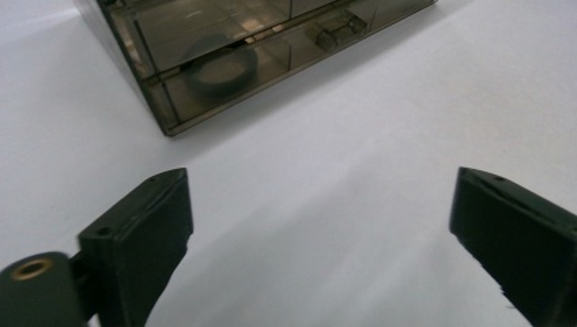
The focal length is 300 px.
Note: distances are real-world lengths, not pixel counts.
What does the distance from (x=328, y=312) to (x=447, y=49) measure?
0.631 ft

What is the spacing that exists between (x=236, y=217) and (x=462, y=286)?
10.2 cm

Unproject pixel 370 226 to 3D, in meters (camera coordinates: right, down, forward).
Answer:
(0.038, 0.029, 0.136)

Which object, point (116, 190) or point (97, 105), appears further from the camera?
point (97, 105)

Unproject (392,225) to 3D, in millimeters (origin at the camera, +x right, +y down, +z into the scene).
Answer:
(48, 29, 137)

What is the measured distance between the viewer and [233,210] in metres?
0.136

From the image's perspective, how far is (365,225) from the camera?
0.447ft

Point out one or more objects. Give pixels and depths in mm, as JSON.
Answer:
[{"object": "drawer box", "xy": [272, 26], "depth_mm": 148}]

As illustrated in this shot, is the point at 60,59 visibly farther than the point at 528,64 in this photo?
No

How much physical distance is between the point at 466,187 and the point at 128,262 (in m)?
0.088

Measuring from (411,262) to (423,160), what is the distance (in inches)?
2.22

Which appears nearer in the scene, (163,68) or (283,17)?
(163,68)

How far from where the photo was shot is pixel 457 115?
0.577ft

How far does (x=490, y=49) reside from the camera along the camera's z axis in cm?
21.1

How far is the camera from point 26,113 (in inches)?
6.21

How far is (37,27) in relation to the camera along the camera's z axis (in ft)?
0.639

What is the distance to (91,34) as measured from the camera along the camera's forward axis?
0.194 meters

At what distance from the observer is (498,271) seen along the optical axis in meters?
0.076
